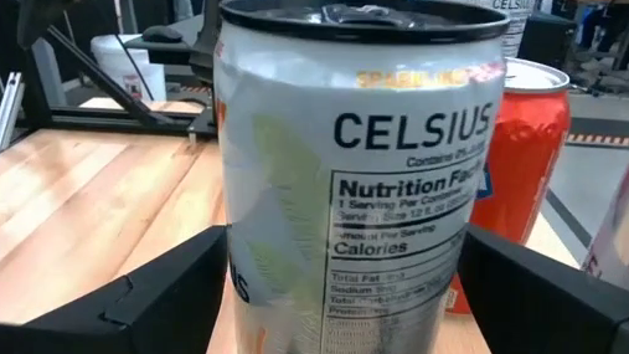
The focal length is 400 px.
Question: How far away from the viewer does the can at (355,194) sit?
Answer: 7.3 centimeters from the camera.

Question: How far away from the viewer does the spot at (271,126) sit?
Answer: 7.0 centimeters from the camera.

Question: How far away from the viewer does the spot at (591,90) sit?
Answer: 367.3 centimeters from the camera.

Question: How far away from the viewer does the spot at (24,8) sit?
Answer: 36.8 centimeters from the camera.

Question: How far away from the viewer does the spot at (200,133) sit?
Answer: 71.6 centimeters from the camera.

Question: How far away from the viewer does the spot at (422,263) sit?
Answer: 8.4 centimeters from the camera.

